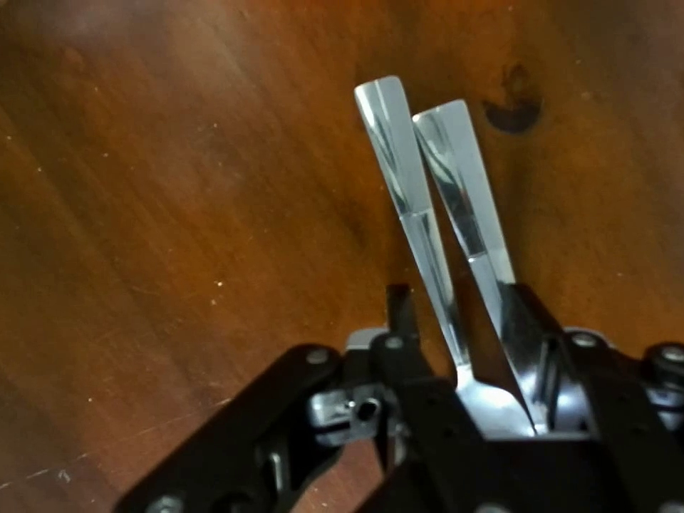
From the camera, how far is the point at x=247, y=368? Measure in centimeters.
18.0 centimeters or so.
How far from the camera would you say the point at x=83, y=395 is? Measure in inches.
About 7.1 inches.
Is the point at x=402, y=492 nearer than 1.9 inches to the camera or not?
No.
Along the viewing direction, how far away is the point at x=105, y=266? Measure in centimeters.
Approximately 17.6 centimeters.
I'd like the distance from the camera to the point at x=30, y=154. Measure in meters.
I'd estimate 0.172 meters.
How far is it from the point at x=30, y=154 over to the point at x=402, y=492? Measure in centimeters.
Estimated: 15.7 centimeters.
